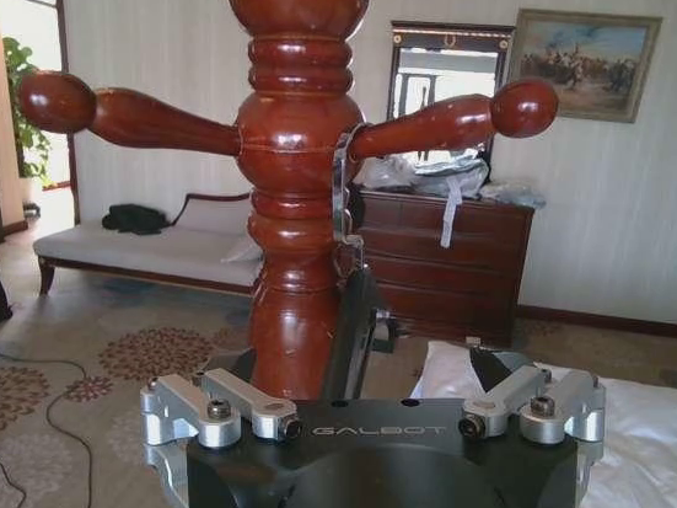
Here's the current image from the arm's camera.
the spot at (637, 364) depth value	2.96 m
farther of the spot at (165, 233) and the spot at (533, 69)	The spot at (165, 233)
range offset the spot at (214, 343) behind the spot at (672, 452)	1.60 m
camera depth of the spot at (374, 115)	3.22 m
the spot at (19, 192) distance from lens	4.59 m
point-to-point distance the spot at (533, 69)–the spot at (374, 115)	1.04 m
